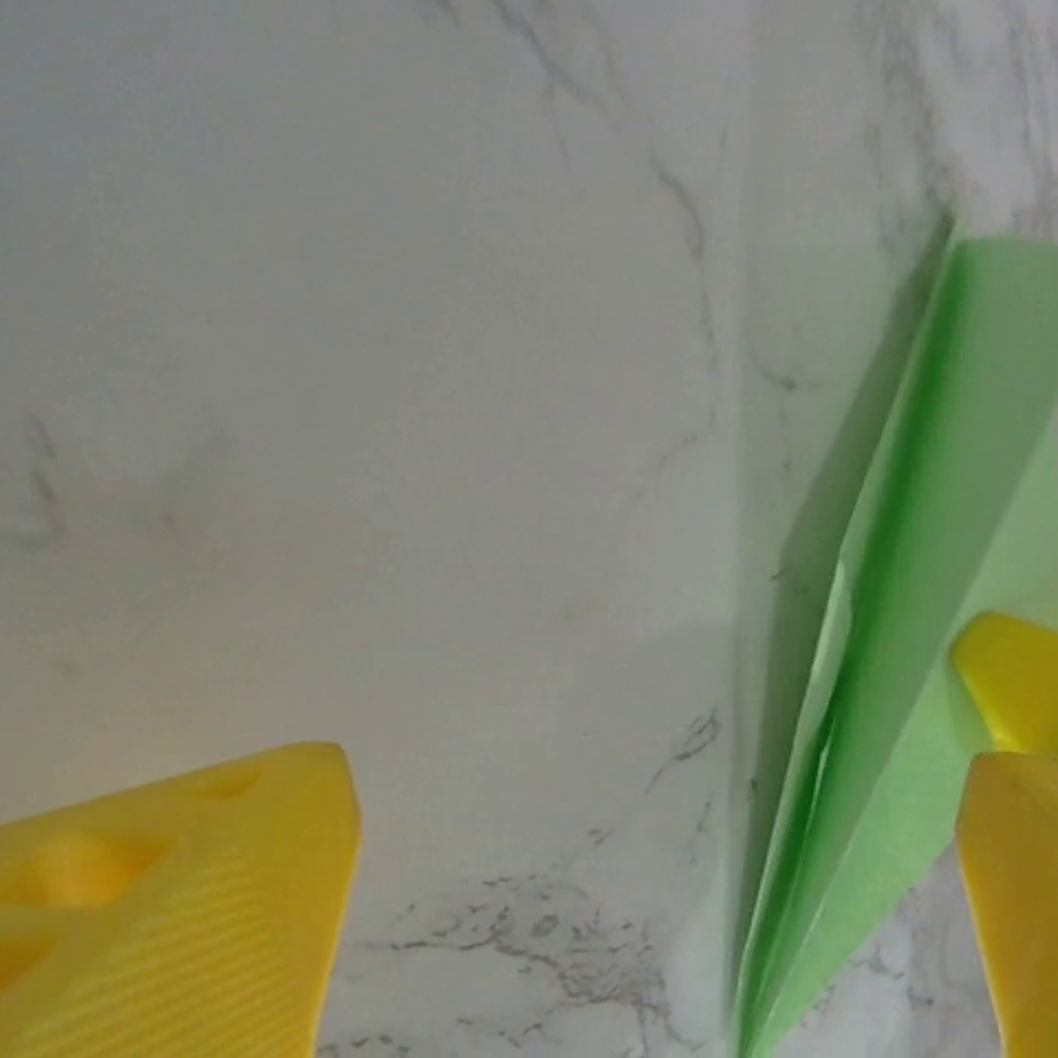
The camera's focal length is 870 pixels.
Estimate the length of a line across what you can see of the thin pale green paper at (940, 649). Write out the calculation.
Actual size ~ 17.7 cm
Edge pixels: (872, 928), (1041, 245)
Apparent size = sqrt((1041 - 872)**2 + (928 - 245)**2) = 704 px
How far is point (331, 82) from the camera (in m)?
0.10
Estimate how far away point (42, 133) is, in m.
0.08
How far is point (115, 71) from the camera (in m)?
0.08
